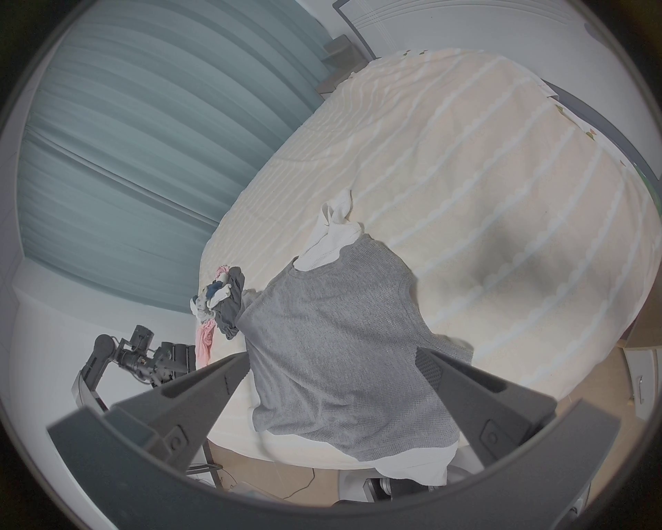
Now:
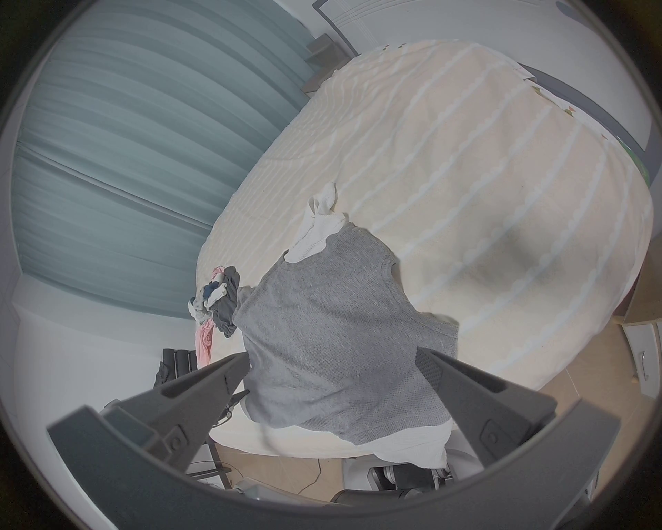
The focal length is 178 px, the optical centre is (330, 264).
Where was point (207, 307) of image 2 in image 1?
[209, 308]
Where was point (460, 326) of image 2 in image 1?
[475, 352]
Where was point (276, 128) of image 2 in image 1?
[289, 127]
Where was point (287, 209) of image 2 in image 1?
[298, 213]
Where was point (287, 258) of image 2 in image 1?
[296, 265]
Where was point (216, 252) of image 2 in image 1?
[221, 250]
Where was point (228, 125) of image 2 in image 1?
[239, 121]
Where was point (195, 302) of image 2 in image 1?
[197, 301]
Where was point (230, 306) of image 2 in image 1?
[233, 309]
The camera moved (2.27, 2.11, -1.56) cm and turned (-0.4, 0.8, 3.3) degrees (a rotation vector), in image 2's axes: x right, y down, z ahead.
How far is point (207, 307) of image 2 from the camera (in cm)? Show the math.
In image 1: (209, 308)
Lens distortion: too large to triangulate
Estimated depth ≈ 66.2 cm
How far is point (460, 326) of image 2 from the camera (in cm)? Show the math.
In image 1: (475, 352)
Lens distortion: too large to triangulate
Estimated depth ≈ 21.7 cm
